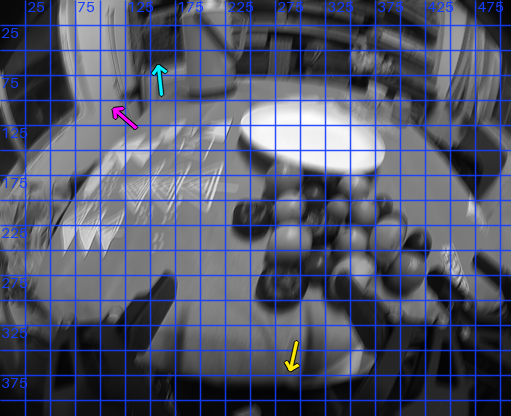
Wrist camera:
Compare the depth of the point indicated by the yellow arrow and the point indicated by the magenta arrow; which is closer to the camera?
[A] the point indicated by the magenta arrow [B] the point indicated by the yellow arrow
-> B
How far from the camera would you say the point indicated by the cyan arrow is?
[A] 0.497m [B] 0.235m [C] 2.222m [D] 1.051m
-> D
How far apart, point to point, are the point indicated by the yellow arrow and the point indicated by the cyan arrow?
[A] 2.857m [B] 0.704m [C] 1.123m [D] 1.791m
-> D
